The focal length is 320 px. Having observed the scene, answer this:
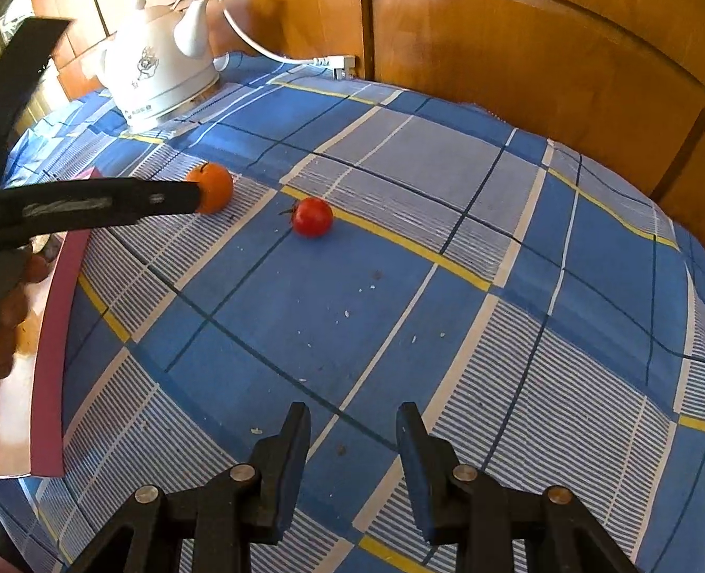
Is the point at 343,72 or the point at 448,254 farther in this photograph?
the point at 343,72

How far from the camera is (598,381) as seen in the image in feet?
0.49

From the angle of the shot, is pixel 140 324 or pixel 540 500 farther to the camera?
pixel 140 324

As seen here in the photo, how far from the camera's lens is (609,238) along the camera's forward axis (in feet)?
0.68

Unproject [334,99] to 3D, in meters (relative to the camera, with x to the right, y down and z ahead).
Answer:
(-0.019, -0.208, 0.316)

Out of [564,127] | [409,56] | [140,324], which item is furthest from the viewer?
[409,56]

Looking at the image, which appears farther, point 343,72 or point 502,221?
point 343,72

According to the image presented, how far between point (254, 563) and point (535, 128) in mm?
450

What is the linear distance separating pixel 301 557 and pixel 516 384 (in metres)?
0.14

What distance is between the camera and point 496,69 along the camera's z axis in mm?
273

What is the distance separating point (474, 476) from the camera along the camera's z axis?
0.07m

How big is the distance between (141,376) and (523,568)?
0.794 ft

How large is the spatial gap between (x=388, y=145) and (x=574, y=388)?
235mm

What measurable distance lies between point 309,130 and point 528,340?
255 millimetres

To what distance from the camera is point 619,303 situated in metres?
0.18

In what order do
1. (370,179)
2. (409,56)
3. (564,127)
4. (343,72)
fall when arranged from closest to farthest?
1. (370,179)
2. (564,127)
3. (409,56)
4. (343,72)

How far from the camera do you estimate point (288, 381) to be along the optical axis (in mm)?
161

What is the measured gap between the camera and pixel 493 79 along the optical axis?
0.937 feet

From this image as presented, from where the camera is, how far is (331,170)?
0.25 metres

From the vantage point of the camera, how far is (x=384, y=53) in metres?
0.33

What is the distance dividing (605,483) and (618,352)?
0.09 m

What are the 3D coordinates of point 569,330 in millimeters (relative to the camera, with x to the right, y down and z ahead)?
(135, 23, 168)

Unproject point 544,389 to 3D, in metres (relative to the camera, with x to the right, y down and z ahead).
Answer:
(0.109, 0.055, 0.152)
